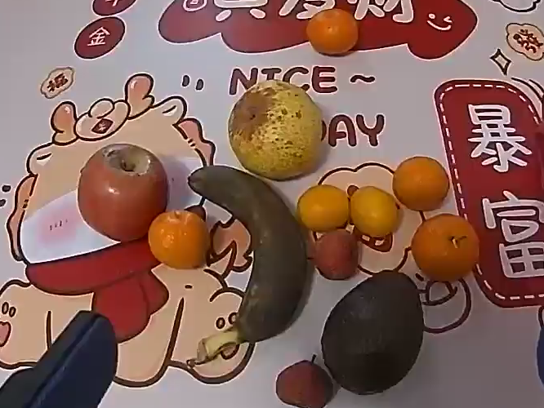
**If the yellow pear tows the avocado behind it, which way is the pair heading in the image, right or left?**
left

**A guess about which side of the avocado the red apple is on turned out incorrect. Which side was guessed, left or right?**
right

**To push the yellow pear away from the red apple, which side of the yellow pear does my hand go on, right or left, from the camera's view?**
left

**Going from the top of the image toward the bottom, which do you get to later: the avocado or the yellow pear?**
the avocado

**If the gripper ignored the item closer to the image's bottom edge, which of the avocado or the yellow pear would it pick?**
the yellow pear

